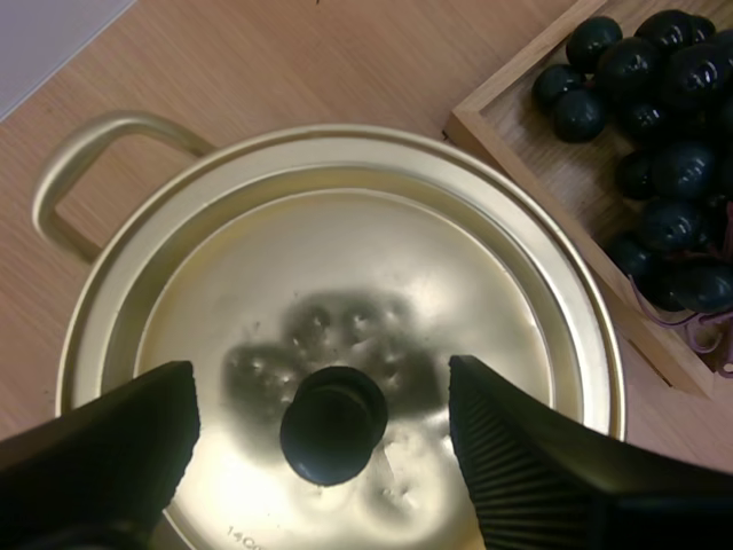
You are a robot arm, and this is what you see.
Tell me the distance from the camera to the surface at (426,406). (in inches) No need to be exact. 5 inches
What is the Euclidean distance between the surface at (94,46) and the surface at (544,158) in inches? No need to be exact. 9 inches
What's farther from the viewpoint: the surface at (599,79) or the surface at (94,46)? the surface at (94,46)
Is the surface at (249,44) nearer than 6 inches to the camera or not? no
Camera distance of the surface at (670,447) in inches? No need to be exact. 8 inches
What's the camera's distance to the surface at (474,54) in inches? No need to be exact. 8 inches
